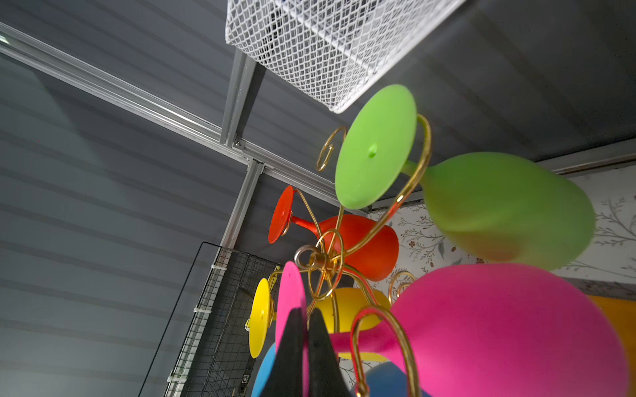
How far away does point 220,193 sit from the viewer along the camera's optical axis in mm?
576

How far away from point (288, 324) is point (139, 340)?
1.838 feet

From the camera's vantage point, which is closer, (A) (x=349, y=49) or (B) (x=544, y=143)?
(A) (x=349, y=49)

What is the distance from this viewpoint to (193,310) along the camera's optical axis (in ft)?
1.574

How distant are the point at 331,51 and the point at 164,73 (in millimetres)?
436

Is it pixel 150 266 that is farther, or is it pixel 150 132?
pixel 150 132

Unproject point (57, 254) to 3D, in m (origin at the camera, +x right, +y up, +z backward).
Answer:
(-0.483, -0.113, -0.433)

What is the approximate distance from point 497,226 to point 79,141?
0.706m

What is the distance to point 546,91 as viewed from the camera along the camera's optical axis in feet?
0.874

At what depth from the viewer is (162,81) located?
1.521 feet

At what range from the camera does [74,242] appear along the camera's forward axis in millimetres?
446

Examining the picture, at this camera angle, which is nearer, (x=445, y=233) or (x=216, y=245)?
(x=445, y=233)

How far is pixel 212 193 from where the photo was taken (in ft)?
1.864

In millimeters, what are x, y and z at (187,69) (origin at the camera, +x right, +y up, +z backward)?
(-218, 214, -410)

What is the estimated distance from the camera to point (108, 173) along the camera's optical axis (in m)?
0.488

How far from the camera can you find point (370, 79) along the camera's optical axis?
15.8cm

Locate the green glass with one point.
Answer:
(506, 209)

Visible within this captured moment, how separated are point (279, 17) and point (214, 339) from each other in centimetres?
58.3
